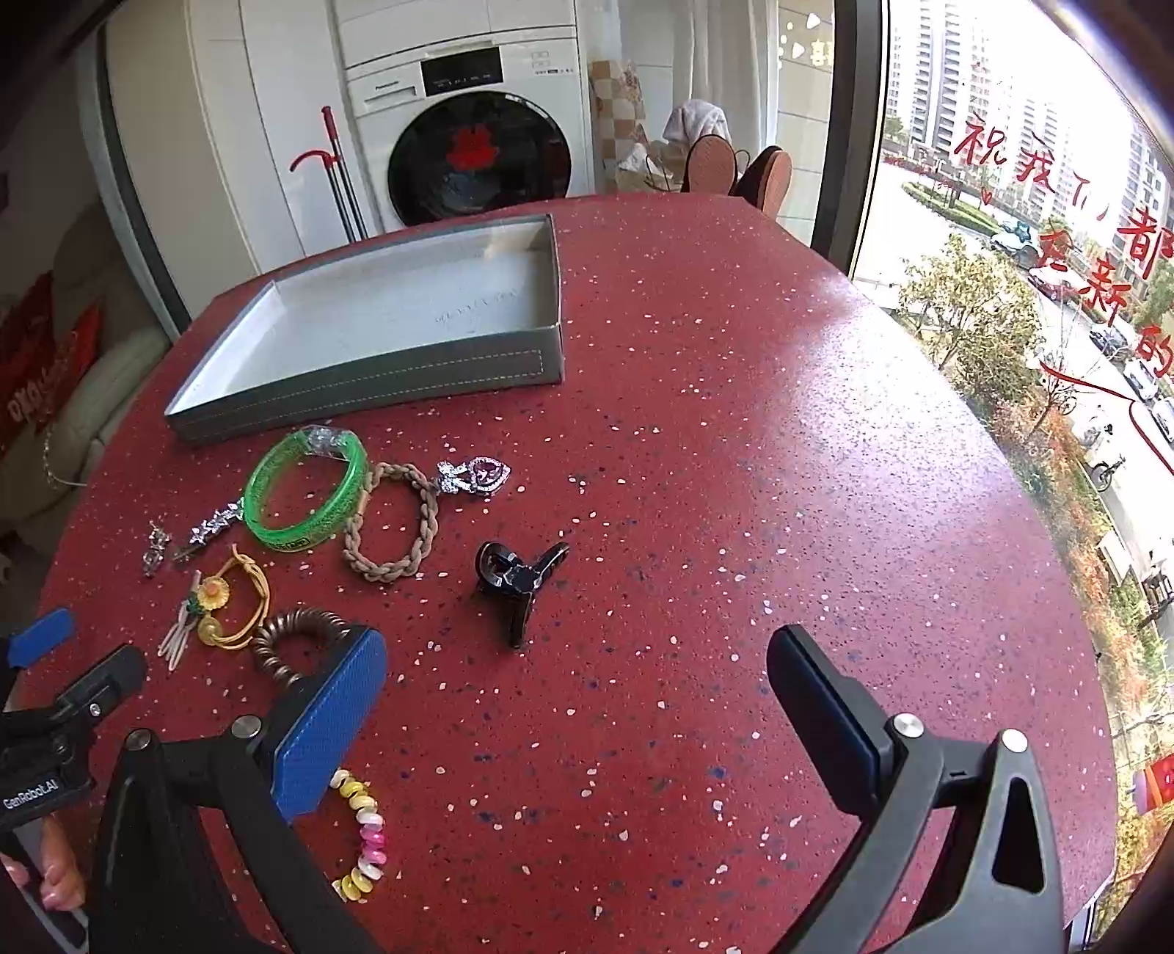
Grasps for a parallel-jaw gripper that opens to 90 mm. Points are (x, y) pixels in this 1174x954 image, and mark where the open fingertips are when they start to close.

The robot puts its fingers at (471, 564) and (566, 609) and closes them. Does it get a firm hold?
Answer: Yes

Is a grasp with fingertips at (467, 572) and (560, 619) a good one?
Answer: Yes

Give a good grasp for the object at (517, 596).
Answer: [[469, 564], [572, 604]]

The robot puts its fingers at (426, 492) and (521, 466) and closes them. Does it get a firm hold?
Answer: No

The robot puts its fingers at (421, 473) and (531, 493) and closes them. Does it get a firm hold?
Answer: No

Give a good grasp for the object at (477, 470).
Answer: [[467, 543], [471, 433]]

